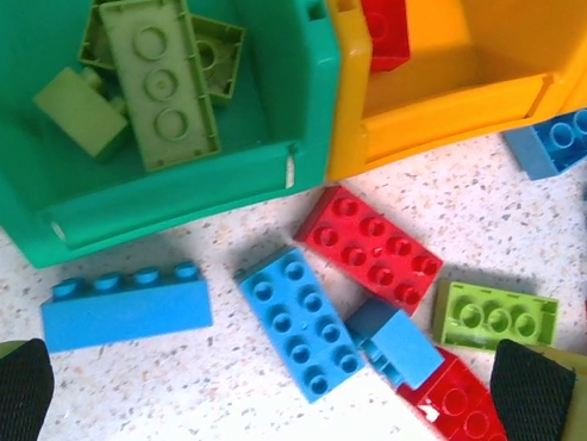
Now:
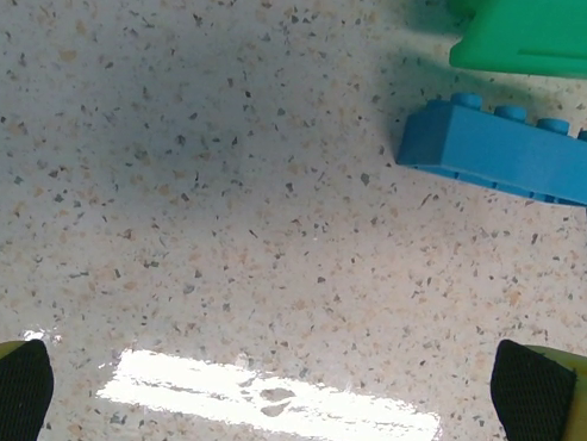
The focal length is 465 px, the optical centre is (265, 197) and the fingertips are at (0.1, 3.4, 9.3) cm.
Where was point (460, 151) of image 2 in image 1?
[59, 338]
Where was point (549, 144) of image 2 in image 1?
[132, 301]
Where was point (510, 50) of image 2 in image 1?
[60, 251]
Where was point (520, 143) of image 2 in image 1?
[105, 311]
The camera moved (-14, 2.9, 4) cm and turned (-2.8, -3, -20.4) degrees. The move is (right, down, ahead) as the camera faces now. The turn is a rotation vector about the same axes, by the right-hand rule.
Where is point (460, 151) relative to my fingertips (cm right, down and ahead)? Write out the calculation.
In image 1: (59, 338)
Lens distortion: small
Without the rotation = (59, 338) rotated by (2.8, 3, 20.4) degrees = (58, 238)
Parallax in x = 58 - 460 = -402 px
Pixels from centre = 58 - 265 = -207 px
Depth = (focal length * move right - pixels from centre * move ahead) / parallax = (465 * (-14) - (-207) * 4) / (-402) = (-6510 - (-828)) / (-402) = -5682 / (-402) = 14.1 cm
Right of the camera = (x - centre x) * depth / focal length = (460 - 265) * 14.1 / 465 = 5.9 cm
Down from the camera = (y - centre y) * depth / focal length = (151 - 197) * 14.1 / 465 = -1.4 cm
From the fingertips = (right, down, depth) - fingertips = (5.9, -1.4, 14.1) - (0.1, 3.4, 9.3) = (5.8, -4.8, 4.8) cm
Between the fingers? no
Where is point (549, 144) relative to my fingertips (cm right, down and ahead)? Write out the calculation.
In image 1: (132, 301)
Lens distortion: small
Without the rotation = (132, 301) rotated by (2.8, 3, 20.4) degrees = (135, 229)
Parallax in x = 135 - 549 = -414 px
Pixels from centre = 135 - 265 = -130 px
Depth = (focal length * move right - pixels from centre * move ahead) / parallax = (465 * (-14) - (-130) * 4) / (-414) = (-6510 - (-520)) / (-414) = -5990 / (-414) = 14.5 cm
Right of the camera ~ 9.0 cm
Down from the camera ~ -1.7 cm
From the fingertips = (right, down, depth) - fingertips = (9.0, -1.7, 14.5) - (0.1, 3.4, 9.3) = (8.9, -5.1, 5.2) cm
Between the fingers? no
